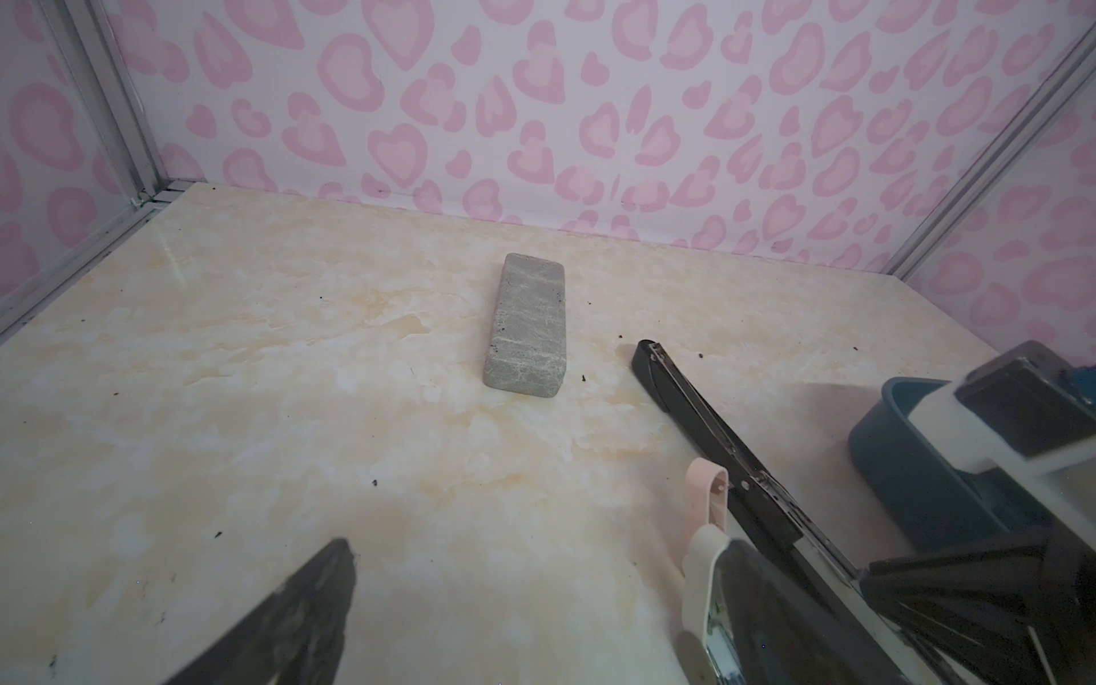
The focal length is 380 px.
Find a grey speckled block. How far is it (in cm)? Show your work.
Position in the image: (527, 350)
Opposite edges: (494, 318), (565, 332)
Size in the image = sqrt((565 - 494)^2 + (332 - 318)^2) = 72 px
True size ≈ 6.3 cm
Depth = focal length * true size / size in the image = 380 * 6.3 / 72 = 33.2 cm
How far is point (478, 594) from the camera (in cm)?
21.7
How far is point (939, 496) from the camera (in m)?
0.272
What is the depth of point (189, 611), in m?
0.187
